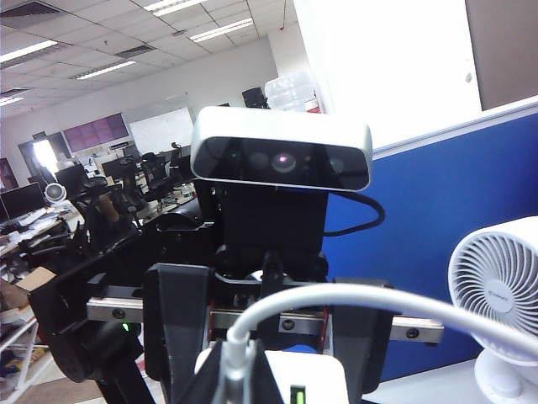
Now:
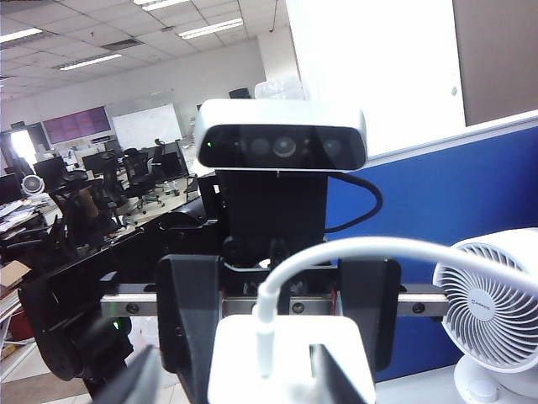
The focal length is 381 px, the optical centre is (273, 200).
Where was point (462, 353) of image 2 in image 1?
[482, 347]
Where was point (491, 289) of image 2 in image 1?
[508, 279]
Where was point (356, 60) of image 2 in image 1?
[365, 51]
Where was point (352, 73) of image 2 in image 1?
[362, 65]
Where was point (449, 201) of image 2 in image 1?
[462, 190]
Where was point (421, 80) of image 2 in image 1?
[434, 68]
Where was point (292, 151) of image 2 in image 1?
moved
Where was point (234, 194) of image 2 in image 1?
moved
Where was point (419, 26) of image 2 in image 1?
[429, 12]
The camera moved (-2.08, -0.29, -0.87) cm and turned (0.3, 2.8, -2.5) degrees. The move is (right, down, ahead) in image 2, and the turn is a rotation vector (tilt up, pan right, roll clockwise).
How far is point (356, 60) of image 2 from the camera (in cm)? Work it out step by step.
Match in image 1: (365, 51)
Lens distortion: small
Corrected for the turn = (365, 51) rotated by (-0.3, -2.8, 2.5) degrees = (352, 59)
Disparity in x = 352 − 356 = -4 px, too small to triangulate
Depth by eye ≈ 157.6 cm
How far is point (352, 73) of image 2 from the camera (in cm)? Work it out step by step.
Match in image 1: (362, 65)
Lens distortion: small
Corrected for the turn = (362, 65) rotated by (-0.3, -2.8, 2.5) degrees = (348, 72)
Disparity in x = 348 − 352 = -4 px, too small to triangulate
Depth by eye ≈ 158.8 cm
